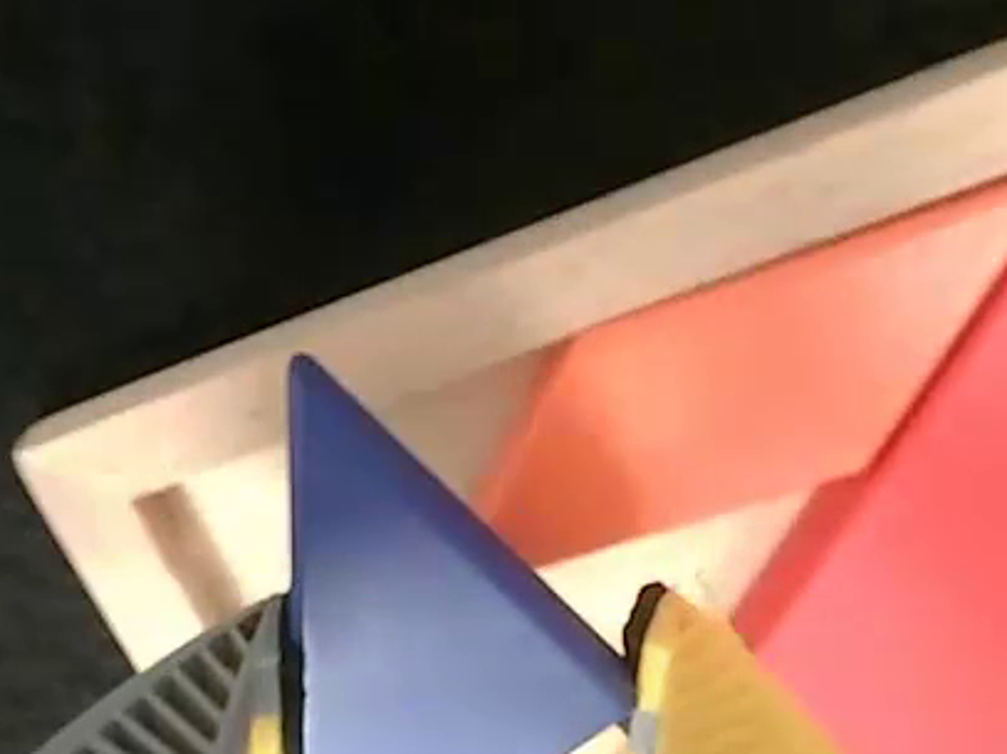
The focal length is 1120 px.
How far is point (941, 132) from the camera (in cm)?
10.7
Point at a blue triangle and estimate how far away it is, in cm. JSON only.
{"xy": [399, 673], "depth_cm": 10.9}
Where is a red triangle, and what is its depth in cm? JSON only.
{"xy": [993, 599], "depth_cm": 12.9}
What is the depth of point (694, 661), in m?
0.11
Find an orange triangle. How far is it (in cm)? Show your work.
Position in the image: (721, 401)
Opposite edges: (478, 490), (973, 310)
Apparent size = sqrt((973 - 478)^2 + (490 - 310)^2) = 527 px
Real size: about 5.4 cm
Distance = focal length * real size / apparent size = 1120 * 5.4 / 527 = 11.5 cm
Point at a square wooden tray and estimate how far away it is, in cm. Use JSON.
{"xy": [597, 253], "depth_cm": 11.2}
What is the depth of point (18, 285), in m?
0.12
